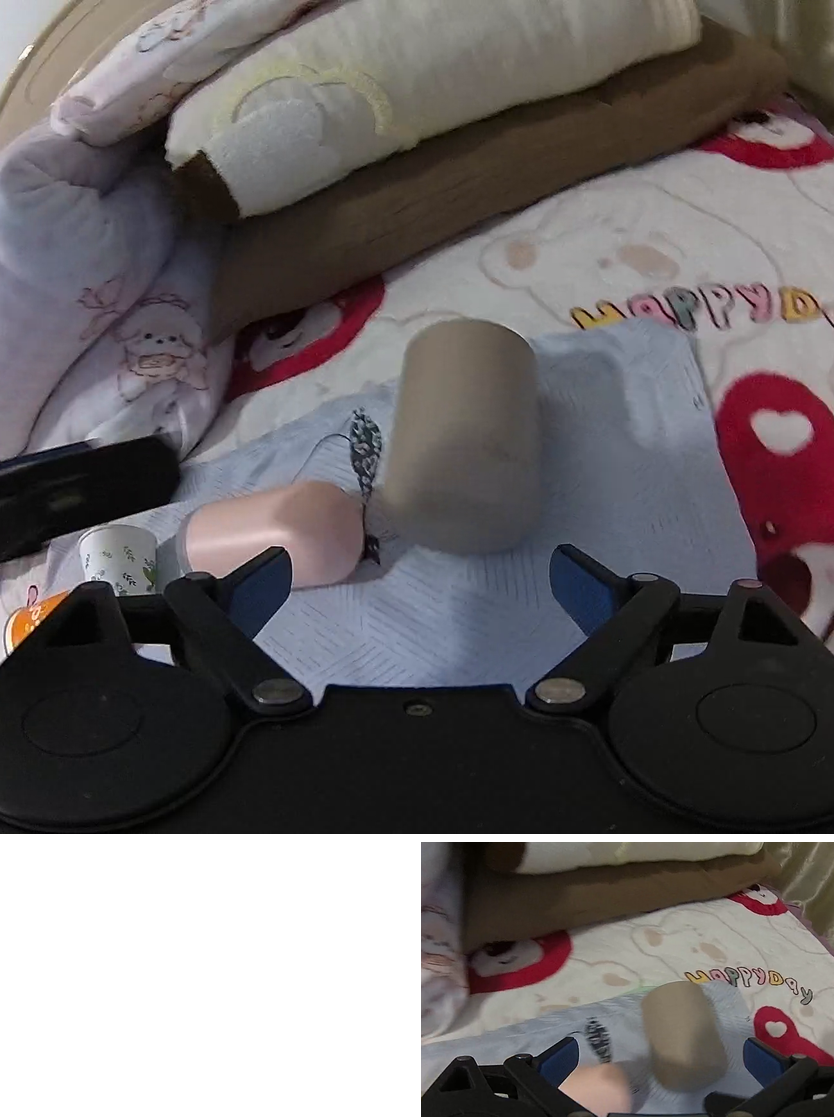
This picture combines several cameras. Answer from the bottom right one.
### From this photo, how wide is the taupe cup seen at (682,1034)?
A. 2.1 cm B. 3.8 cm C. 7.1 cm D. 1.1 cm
C.

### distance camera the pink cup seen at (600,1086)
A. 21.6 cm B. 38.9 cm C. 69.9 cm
A.

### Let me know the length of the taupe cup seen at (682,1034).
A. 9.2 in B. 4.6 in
B.

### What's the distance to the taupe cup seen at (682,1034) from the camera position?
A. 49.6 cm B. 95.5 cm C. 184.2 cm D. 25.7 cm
D.

